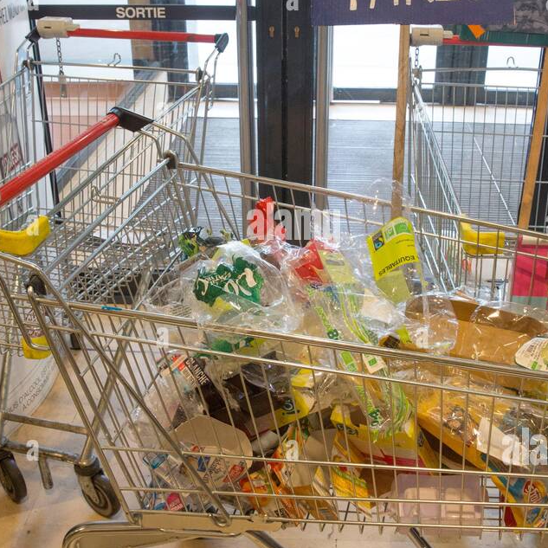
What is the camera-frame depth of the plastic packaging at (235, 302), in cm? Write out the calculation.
Edge pixels: (204, 254), (258, 347)
Real size across the view ~ 22.9 cm
Apparent size = sqrt((258 - 204)**2 + (347 - 254)**2) = 108 px
Focal length ~ 860 px
Distance from the camera = focal length * real size / apparent size = 860 * 22.9 / 108 = 182.4 cm
